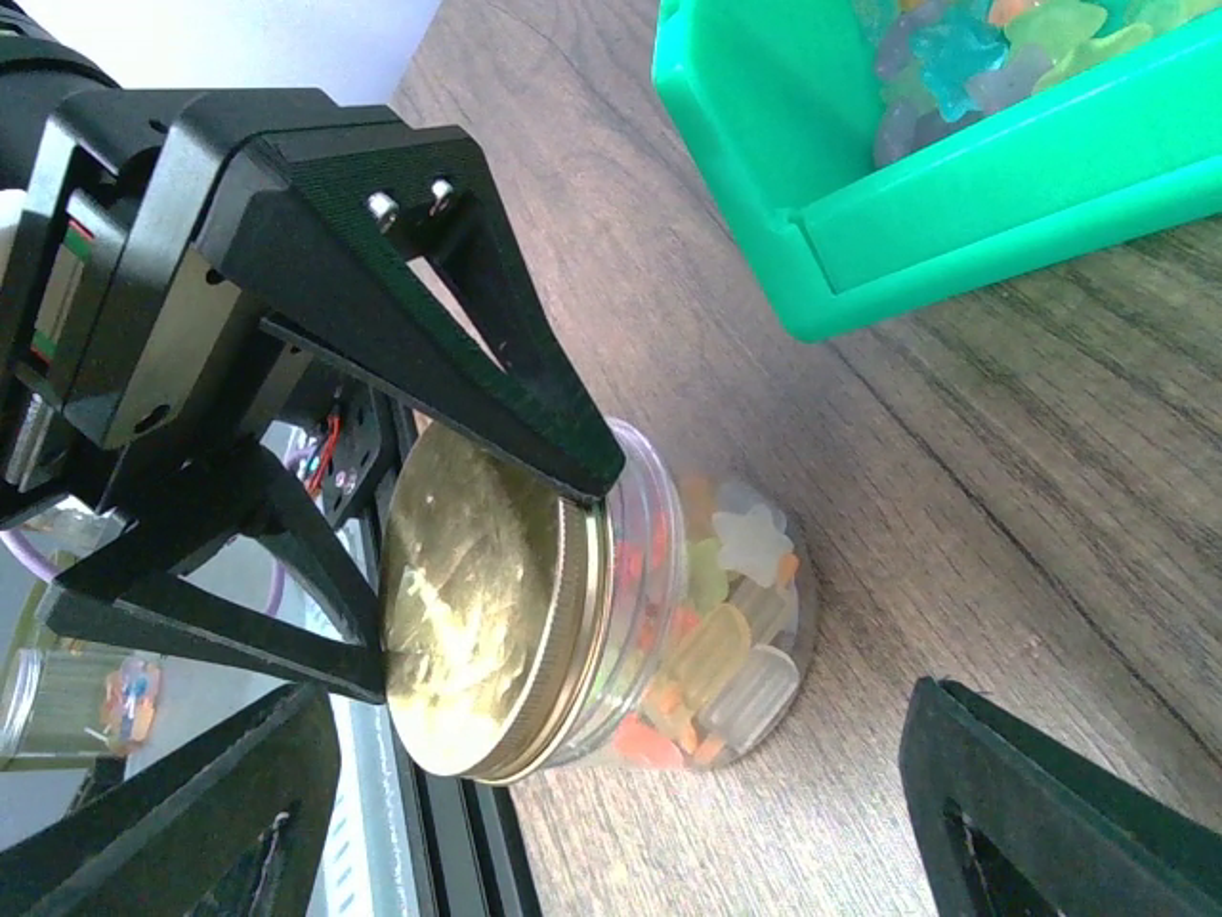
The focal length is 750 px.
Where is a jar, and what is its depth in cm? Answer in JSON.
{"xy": [634, 631], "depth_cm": 14.1}
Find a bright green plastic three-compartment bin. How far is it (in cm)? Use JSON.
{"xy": [1100, 161], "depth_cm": 12.2}
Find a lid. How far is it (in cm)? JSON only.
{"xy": [493, 564], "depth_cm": 15.3}
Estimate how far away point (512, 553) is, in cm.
14.8
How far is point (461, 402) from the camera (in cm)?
12.5
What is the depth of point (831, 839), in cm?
16.4
